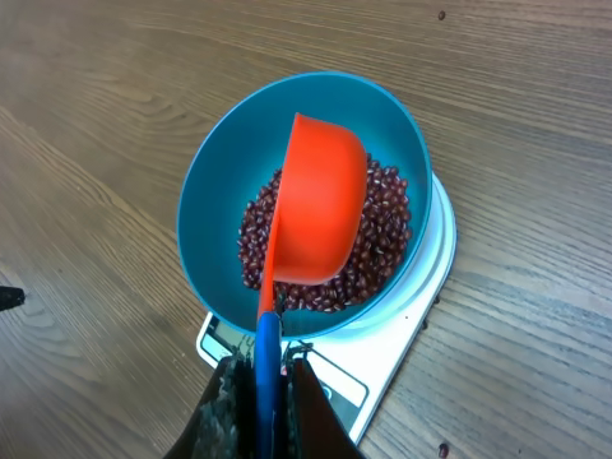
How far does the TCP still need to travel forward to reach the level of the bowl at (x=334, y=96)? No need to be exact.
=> ~0.21 m.
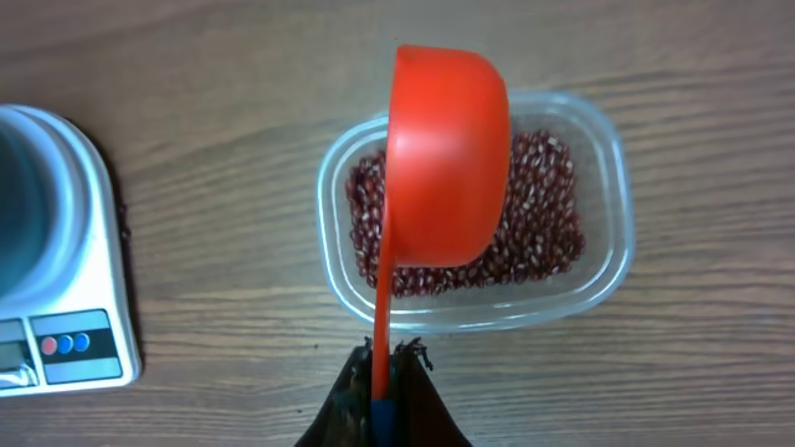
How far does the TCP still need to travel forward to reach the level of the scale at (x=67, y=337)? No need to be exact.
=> ~0.16 m.
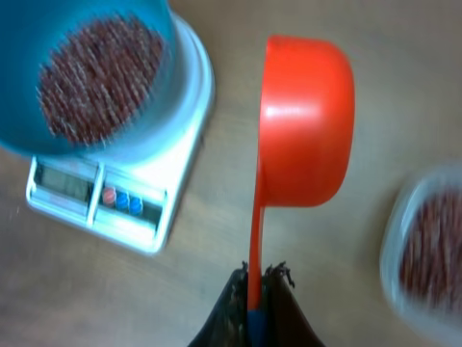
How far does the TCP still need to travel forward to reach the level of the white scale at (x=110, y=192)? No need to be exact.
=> ~0.19 m.
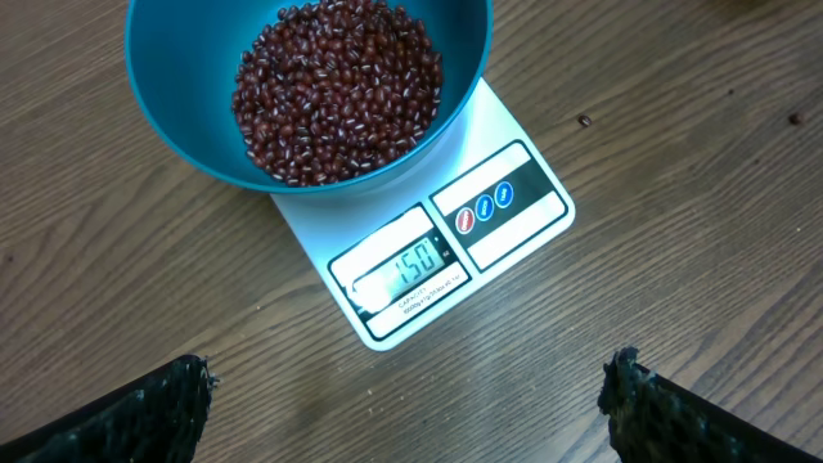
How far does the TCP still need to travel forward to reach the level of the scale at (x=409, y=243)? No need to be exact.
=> ~0.15 m.
